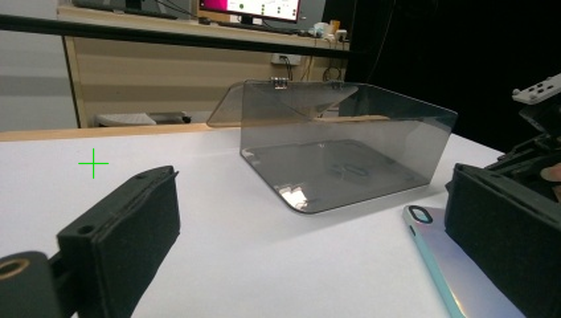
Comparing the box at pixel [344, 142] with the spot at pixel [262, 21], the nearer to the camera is the box at pixel [344, 142].
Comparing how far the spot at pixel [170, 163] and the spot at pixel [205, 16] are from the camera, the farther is the spot at pixel [205, 16].
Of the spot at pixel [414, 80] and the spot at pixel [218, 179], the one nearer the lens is the spot at pixel [218, 179].
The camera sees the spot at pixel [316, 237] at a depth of 25.7 centimetres.
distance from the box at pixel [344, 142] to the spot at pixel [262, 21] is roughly 182.1 centimetres
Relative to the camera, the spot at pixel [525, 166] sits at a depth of 27.4 centimetres.
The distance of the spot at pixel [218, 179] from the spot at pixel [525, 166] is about 31.1 centimetres.
